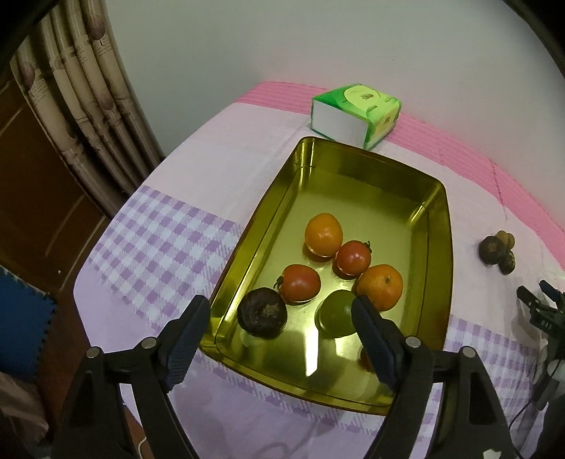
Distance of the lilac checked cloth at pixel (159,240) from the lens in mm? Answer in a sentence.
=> The lilac checked cloth at pixel (159,240) appears at a camera distance of 224 mm.
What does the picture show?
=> Black gripper fingers reach over a shiny gold tray of round fruits or vegetables on a cloth-covered table, with a green and white box behind it.
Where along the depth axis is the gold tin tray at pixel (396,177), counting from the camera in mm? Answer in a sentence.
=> The estimated depth of the gold tin tray at pixel (396,177) from the camera is 223 mm.
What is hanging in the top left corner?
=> A curtain
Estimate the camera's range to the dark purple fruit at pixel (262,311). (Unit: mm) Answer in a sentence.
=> The z-distance from the camera to the dark purple fruit at pixel (262,311) is 159 mm.
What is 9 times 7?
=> 63
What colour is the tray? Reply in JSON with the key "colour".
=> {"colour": "gold"}
